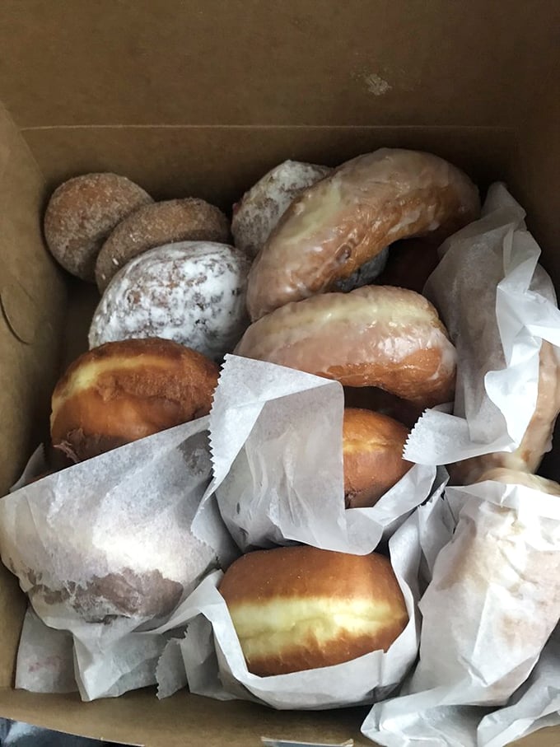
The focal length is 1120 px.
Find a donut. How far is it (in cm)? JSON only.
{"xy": [357, 222], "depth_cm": 54.6}
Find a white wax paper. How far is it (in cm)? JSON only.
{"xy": [303, 686], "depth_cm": 48.1}
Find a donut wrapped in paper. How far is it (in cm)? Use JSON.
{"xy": [291, 464], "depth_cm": 50.9}
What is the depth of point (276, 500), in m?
0.516
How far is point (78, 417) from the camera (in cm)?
53.5
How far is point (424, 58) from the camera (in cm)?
57.9
